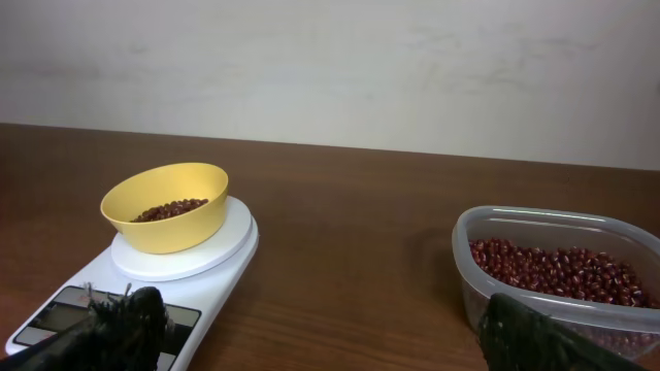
| the bowl at pixel (x=166, y=206) left/right from fingers | Left 18 centimeters. |
| Euclidean distance to the scale at pixel (x=196, y=270) from fingertips | 25 centimeters. |
| the bowl at pixel (x=166, y=206) approach depth from the fingertips | 26 centimeters. |
